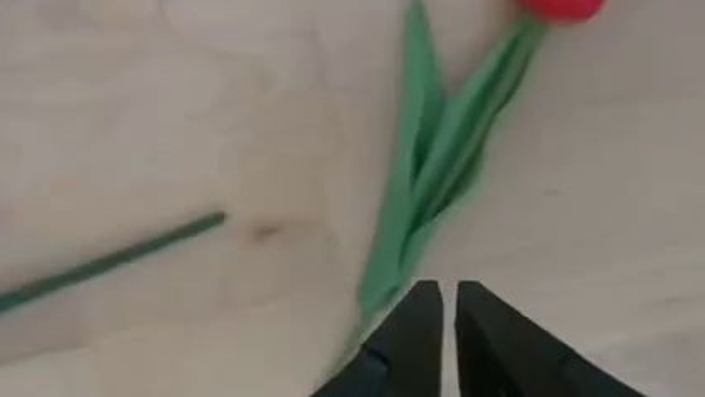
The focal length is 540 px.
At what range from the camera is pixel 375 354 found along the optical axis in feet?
0.234

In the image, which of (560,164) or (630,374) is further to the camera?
(630,374)

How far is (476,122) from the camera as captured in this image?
0.167m

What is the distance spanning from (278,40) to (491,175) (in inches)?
3.19

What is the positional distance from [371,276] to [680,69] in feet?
0.403

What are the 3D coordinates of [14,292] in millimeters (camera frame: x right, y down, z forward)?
(-116, 33, 196)

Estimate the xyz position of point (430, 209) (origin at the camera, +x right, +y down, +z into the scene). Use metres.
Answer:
(0.026, 0.004, 0.176)

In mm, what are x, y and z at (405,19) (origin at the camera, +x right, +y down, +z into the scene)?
(17, -55, 165)

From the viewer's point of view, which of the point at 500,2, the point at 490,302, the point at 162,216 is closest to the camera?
the point at 490,302

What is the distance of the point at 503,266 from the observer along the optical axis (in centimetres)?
18.7

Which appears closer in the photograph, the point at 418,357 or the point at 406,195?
the point at 418,357

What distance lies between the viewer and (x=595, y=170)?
0.577ft

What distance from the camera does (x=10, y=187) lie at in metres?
0.186

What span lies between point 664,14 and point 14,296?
0.235 meters

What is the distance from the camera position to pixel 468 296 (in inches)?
3.78

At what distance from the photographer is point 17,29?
0.172 m

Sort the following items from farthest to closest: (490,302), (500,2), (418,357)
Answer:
(500,2) > (490,302) > (418,357)

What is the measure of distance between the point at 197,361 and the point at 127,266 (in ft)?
0.142

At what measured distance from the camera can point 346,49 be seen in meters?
0.168

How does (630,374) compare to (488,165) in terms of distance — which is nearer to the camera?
(488,165)

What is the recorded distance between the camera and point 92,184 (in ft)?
0.607

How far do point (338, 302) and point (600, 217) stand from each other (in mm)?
97

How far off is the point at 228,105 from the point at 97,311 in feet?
0.291
